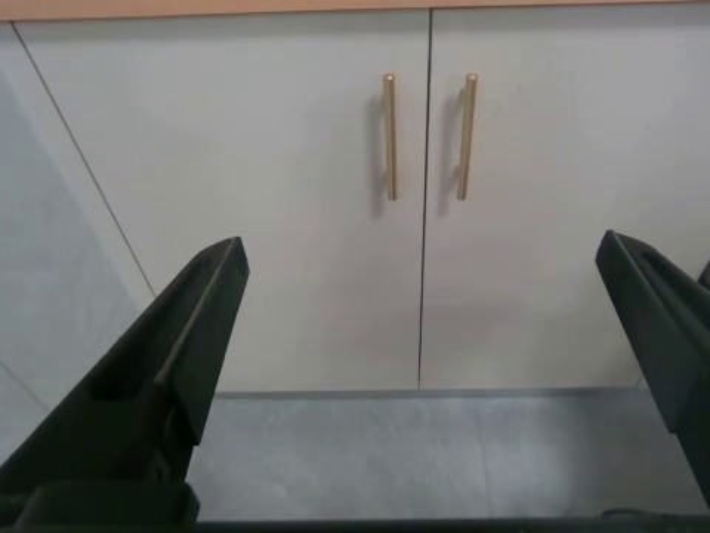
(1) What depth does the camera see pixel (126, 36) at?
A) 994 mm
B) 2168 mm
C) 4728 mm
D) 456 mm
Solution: D) 456 mm
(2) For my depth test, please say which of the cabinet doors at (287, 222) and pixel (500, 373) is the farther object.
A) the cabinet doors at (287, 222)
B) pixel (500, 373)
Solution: B) pixel (500, 373)
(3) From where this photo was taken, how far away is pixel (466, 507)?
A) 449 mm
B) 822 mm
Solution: B) 822 mm
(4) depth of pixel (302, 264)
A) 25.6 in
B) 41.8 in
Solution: A) 25.6 in
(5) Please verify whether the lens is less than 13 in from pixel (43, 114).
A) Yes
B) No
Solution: B) No
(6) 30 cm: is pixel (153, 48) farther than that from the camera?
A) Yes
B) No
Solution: A) Yes
